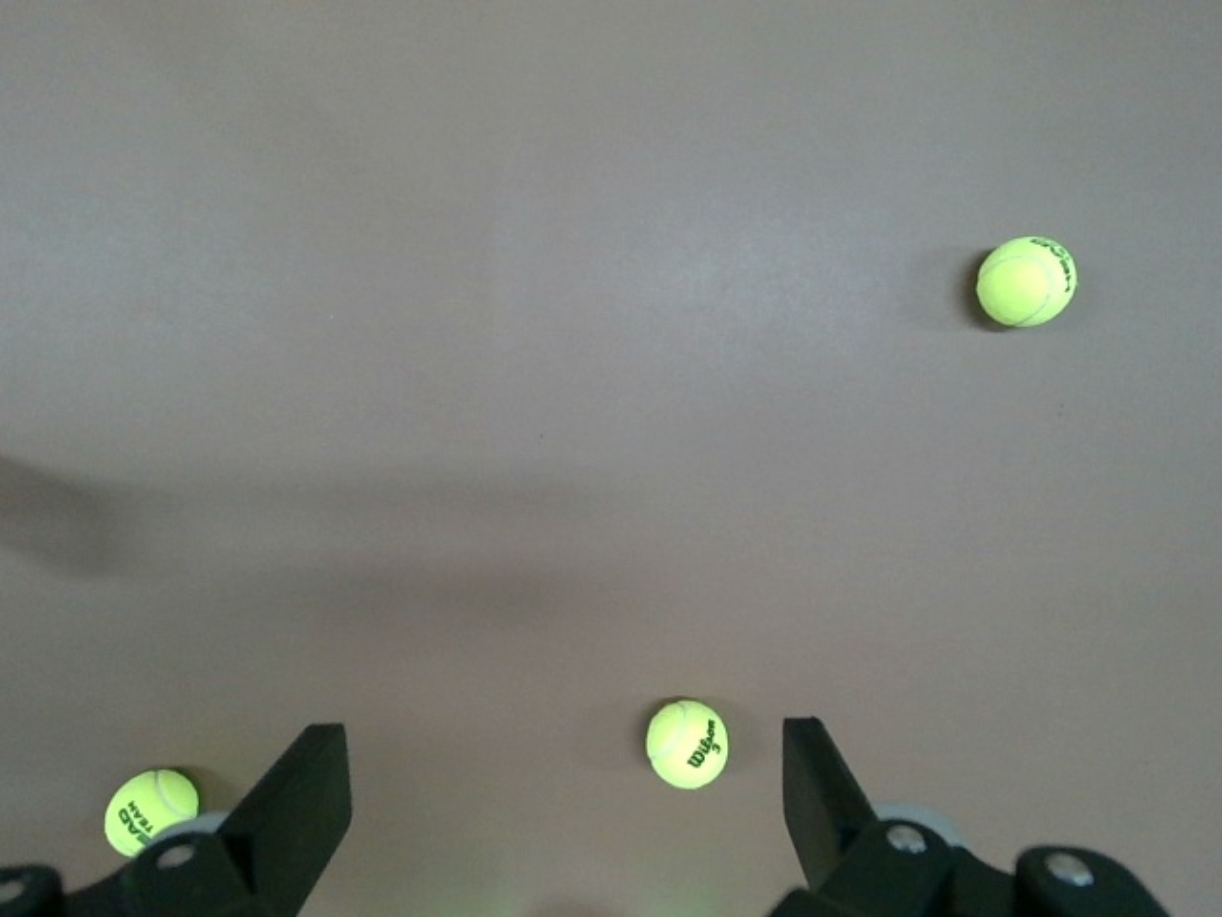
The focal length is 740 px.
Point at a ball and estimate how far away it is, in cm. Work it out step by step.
Position in the image: (1028, 276)
Edge pixels: (1008, 244), (1046, 319)
Size in pixels = sqrt((1046 - 1008)^2 + (319 - 244)^2) = 84 px
True size ≈ 6.3 cm
Distance from the camera = focal length * true size / size in pixels = 740 * 6.3 / 84 = 55.5 cm
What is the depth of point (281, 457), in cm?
61.9
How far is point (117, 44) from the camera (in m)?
0.571
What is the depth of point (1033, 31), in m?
0.568
